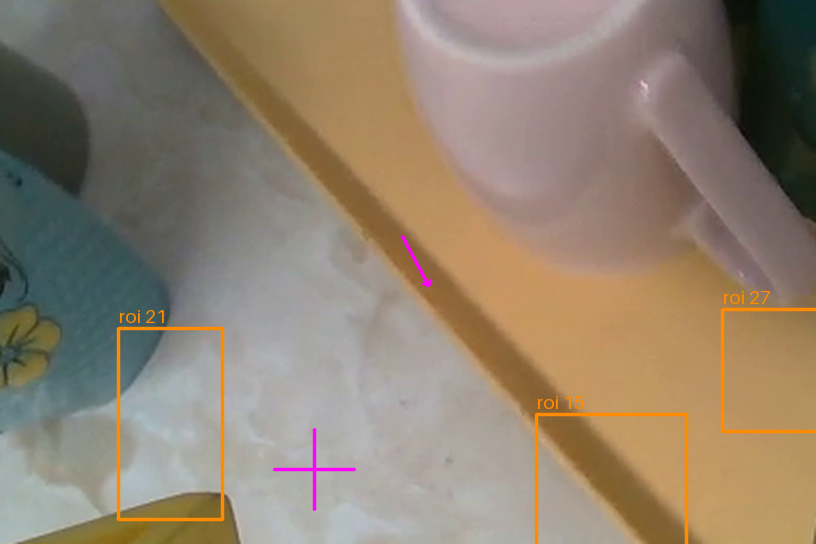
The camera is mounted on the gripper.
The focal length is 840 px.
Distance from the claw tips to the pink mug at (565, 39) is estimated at 8.6 centimeters.
